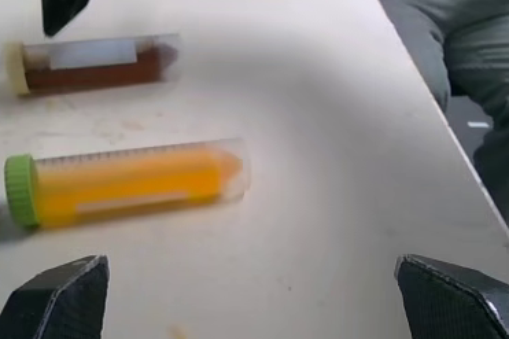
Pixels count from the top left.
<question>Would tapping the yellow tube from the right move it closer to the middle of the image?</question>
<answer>no</answer>
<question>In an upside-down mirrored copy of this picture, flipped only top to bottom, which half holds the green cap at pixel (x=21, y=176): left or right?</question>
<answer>left</answer>
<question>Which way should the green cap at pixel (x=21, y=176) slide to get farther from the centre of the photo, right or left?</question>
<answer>left</answer>
